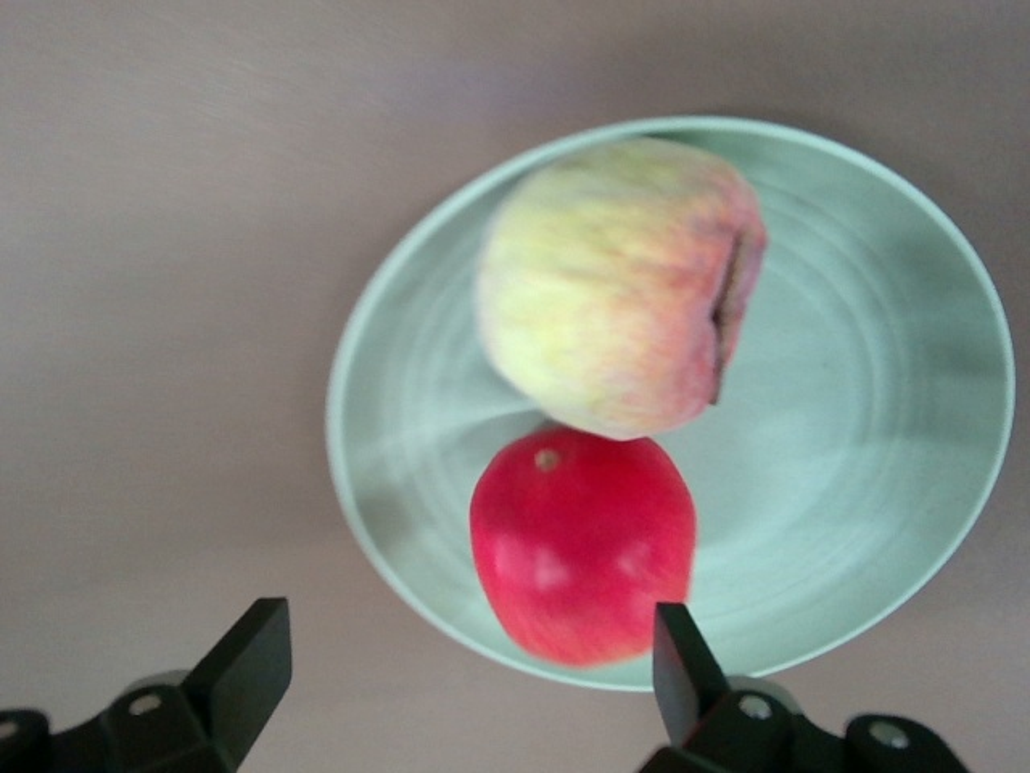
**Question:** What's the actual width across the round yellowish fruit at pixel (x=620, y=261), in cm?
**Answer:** The physical width of the round yellowish fruit at pixel (x=620, y=261) comes out to 6.8 centimetres.

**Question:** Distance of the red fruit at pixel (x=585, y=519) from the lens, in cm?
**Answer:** Relative to the camera, the red fruit at pixel (x=585, y=519) sits at a depth of 16.6 centimetres.

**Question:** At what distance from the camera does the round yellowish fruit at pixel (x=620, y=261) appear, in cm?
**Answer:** The camera sees the round yellowish fruit at pixel (x=620, y=261) at a depth of 13.3 centimetres.

